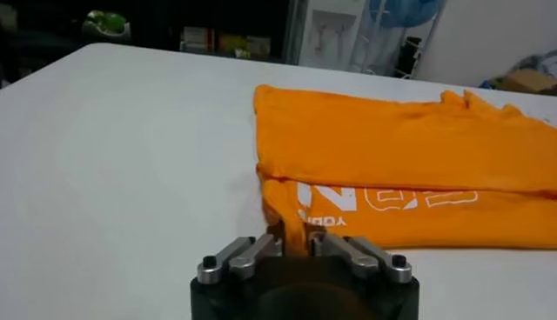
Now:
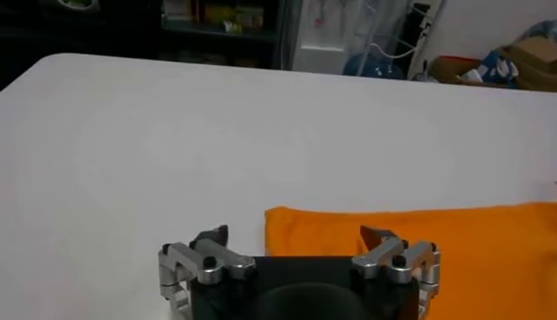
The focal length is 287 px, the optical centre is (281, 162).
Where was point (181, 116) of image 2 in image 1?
[181, 80]
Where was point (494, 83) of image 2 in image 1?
hidden
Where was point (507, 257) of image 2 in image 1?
[398, 161]
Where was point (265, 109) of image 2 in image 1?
[244, 80]
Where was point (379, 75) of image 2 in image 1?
hidden
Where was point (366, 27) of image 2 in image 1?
[365, 57]
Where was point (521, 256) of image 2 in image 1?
[409, 161]
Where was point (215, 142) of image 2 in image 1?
[203, 93]
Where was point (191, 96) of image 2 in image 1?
[191, 70]
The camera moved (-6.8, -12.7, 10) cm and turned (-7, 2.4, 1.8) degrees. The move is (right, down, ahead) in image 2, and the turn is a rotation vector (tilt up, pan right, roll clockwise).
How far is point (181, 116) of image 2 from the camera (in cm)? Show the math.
In image 1: (181, 80)
Lens distortion: small
With the camera's turn undone = (181, 80) rotated by (7, -2.4, -1.8) degrees = (159, 42)
Disparity in y = 42 − 116 = -74 px
Pixels from centre = 42 − 162 = -120 px
Depth = (focal length × move down − pixels from centre × move ahead) / disparity = (287 × (-12.7) − (-120) × 10) / (-74) = (-3644.9 − (-1200)) / (-74) = -2444.9 / (-74) = 33.0 cm
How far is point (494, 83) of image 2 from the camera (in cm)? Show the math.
In image 1: hidden, so can't triangulate
Estimated depth ≈ 185.0 cm
